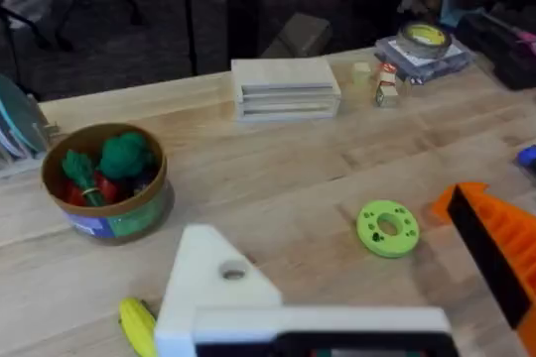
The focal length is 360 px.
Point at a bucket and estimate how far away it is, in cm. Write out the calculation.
Location: (118, 222)
Edge pixels: (65, 214), (161, 148)
Apparent span = sqrt((161 - 65)**2 + (214 - 148)**2) = 116 px
Actual span ~ 13.5 cm
Depth = focal length * actual span / apparent span = 360 * 13.5 / 116 = 41.9 cm
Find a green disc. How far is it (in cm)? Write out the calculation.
Location: (389, 246)
Edge pixels: (365, 206), (409, 250)
Apparent span = sqrt((409 - 365)**2 + (250 - 206)**2) = 62 px
Actual span ~ 8.6 cm
Depth = focal length * actual span / apparent span = 360 * 8.6 / 62 = 49.9 cm
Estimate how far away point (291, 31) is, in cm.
227.8
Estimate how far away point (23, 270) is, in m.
0.444
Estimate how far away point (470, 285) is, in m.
0.496
